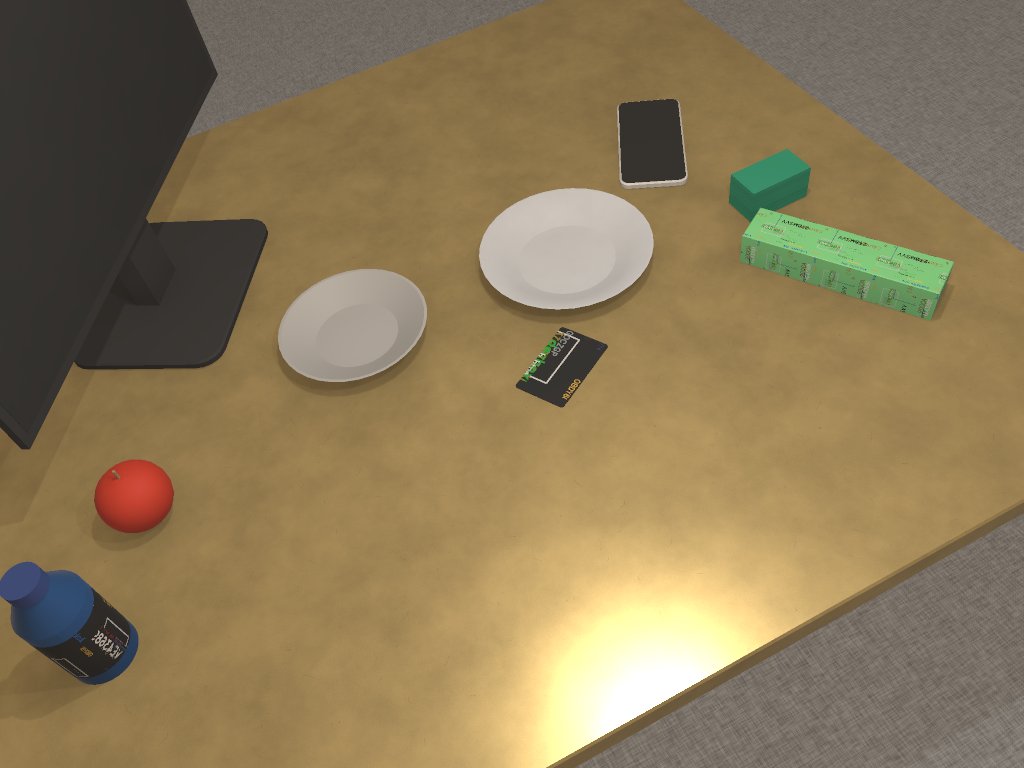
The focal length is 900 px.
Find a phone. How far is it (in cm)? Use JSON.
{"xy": [651, 144], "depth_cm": 104.5}
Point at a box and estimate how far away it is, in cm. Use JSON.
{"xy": [846, 263], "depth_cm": 85.3}
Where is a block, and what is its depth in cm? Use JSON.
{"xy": [769, 184], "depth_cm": 92.9}
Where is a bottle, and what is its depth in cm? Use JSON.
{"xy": [69, 622], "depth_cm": 65.8}
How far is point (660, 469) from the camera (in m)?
0.78
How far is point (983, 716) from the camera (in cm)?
130.2
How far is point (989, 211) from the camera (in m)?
1.92
